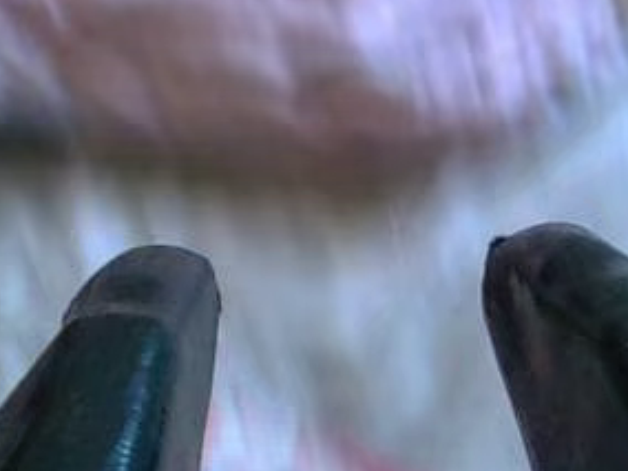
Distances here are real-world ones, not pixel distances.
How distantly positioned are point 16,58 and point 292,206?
0.16 meters

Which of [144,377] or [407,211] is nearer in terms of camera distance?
[144,377]

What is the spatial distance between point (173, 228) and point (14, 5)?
0.14 m

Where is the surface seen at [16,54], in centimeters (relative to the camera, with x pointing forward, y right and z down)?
(46.0, -15.1, -9.2)

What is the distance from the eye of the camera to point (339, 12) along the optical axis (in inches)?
17.32

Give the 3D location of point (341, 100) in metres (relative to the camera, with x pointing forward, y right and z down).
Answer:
(0.461, 0.014, -0.069)

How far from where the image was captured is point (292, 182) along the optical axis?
0.44 meters

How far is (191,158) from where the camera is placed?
44.8cm

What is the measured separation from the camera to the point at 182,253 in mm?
95

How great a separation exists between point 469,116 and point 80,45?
0.20 metres

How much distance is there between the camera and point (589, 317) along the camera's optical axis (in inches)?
2.92

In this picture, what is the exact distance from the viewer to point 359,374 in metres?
0.38

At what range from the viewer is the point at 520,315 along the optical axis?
3.60 inches

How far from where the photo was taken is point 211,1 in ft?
1.49

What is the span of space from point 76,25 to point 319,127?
0.14 meters

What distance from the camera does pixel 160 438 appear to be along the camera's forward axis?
65mm

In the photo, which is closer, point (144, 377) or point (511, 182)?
point (144, 377)

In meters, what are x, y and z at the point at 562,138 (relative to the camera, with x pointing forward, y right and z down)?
(0.447, 0.126, -0.049)

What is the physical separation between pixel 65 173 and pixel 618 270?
15.73 inches

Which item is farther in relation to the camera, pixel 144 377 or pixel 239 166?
pixel 239 166

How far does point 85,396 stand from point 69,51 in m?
0.43
